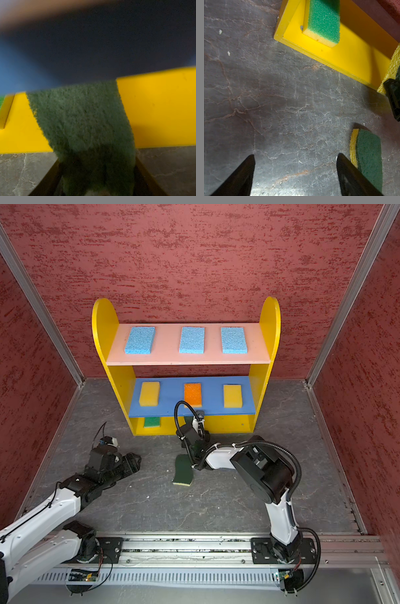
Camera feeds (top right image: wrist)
the bright green sponge @ (324, 20) distance from fingertips (centimetres): 21
